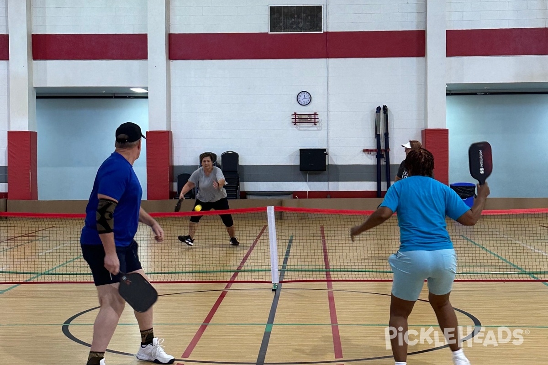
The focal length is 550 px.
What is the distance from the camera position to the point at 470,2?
17.5 meters

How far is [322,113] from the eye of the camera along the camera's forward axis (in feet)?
59.0

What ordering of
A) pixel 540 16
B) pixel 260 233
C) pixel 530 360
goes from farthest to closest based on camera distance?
pixel 540 16 → pixel 260 233 → pixel 530 360

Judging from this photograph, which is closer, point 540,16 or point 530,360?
point 530,360

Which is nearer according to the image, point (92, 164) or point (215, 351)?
point (215, 351)

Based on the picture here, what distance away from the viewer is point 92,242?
4082 mm

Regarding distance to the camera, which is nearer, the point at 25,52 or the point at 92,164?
the point at 25,52

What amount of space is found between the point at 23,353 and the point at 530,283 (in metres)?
6.56

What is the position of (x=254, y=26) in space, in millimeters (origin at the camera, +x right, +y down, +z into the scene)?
(-638, -5144, 17969)

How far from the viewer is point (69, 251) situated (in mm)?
11555

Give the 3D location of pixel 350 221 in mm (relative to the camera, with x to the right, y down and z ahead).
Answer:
(2258, 1146, 16031)

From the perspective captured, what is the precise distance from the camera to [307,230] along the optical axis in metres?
15.1

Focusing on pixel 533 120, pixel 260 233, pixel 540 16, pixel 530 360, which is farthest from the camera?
pixel 533 120

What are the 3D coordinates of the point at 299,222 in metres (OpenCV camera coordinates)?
(0.79, 1.26, 16.97)

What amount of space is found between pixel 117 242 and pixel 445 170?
1489 centimetres

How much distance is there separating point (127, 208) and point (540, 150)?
65.6 feet

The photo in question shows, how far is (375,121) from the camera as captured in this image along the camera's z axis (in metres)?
17.8

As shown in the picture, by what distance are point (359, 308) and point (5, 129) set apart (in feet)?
50.6

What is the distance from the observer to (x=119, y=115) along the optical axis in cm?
2170

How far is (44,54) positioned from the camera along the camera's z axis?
59.1ft

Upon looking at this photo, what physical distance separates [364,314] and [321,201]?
11412 millimetres

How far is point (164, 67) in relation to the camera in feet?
57.9

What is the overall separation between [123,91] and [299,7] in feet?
22.9
